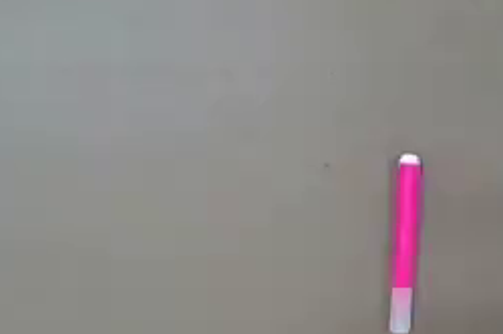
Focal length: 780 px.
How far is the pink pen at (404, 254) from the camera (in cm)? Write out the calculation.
Real span ≈ 13.2 cm
Opposite edges: (400, 332), (411, 156)
Apparent span = √((411 − 400)² + (332 − 156)²) = 176 px
Distance = focal length × real span ÷ apparent span = 780 × 13.2 ÷ 176 = 58.5 cm
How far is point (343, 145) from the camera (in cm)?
57.3
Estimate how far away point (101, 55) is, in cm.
56.4
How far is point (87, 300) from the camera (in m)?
0.599
